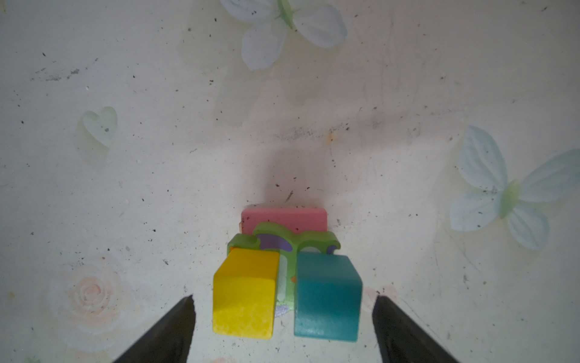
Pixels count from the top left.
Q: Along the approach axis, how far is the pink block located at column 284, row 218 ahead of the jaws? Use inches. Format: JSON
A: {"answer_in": 2.2}
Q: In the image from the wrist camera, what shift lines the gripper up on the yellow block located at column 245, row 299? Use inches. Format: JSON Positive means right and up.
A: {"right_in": -0.7, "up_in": 0.1}
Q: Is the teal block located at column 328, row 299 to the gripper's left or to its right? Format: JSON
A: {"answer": "right"}
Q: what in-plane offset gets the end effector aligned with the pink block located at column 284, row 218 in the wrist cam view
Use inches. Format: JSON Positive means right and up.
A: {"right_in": 0.1, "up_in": 0.3}
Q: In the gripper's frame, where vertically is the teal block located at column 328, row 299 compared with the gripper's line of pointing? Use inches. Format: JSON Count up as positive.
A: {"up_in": 0.1}
